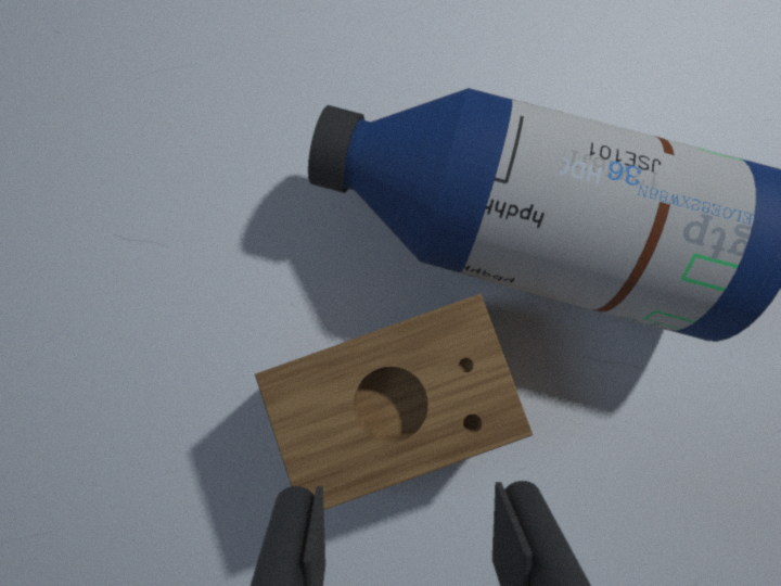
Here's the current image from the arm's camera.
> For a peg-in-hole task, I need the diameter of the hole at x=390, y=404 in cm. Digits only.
2.5
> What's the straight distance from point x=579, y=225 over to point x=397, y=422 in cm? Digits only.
9.1
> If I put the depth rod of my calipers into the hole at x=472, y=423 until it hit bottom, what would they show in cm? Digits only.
0.7
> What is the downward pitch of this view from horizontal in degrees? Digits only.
85
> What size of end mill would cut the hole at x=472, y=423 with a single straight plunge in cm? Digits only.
0.6
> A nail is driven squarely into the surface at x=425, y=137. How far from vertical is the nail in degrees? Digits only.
33
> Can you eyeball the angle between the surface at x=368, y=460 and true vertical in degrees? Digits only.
90
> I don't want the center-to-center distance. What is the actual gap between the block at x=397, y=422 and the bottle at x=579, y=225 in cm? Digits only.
0.7
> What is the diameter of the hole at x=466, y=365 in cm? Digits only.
0.5
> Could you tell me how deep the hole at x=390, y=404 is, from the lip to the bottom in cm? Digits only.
1.2
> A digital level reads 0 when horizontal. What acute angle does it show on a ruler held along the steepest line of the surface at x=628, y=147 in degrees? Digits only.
31
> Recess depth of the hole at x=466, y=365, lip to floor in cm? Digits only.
0.4
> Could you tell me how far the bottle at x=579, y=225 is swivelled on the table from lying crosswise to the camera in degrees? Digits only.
16
